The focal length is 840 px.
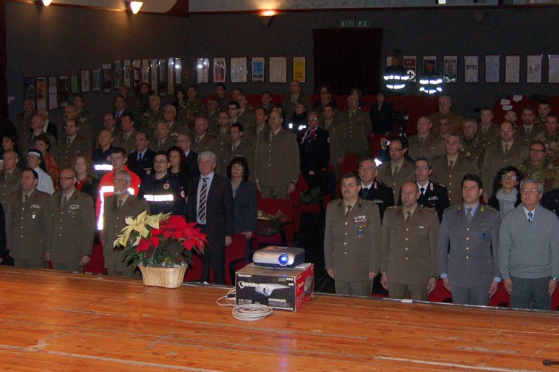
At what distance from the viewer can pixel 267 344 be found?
5.87 metres

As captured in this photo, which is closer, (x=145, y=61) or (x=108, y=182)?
(x=108, y=182)

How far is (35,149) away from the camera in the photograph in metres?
10.9

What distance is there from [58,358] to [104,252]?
257 centimetres

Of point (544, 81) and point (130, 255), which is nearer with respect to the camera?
point (130, 255)

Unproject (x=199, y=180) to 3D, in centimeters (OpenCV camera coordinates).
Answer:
(-85, -6, 896)

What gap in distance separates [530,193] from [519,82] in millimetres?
12065

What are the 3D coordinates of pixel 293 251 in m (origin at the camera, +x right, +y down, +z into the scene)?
(0.11, 0.52, 6.78)

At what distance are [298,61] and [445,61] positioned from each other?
3.45 meters

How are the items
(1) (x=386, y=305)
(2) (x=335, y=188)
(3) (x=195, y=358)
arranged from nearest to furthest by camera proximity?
(3) (x=195, y=358) < (1) (x=386, y=305) < (2) (x=335, y=188)

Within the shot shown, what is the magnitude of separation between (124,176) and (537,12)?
12808 millimetres

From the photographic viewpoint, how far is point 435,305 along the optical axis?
6.75 metres

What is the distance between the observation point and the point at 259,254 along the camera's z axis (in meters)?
6.75

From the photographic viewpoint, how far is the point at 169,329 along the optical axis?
6.20 m

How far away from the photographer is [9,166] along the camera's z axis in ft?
30.4

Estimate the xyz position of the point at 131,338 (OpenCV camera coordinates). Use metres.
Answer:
(-1.04, 1.06, 6.01)

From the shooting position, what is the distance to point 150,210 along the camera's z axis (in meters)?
8.78

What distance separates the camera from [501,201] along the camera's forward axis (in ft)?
28.5

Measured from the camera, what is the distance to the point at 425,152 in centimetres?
1139

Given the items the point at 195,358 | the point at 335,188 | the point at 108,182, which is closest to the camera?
the point at 195,358

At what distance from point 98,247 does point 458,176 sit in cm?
431

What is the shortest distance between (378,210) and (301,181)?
15.9ft

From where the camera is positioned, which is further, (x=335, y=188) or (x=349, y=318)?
(x=335, y=188)
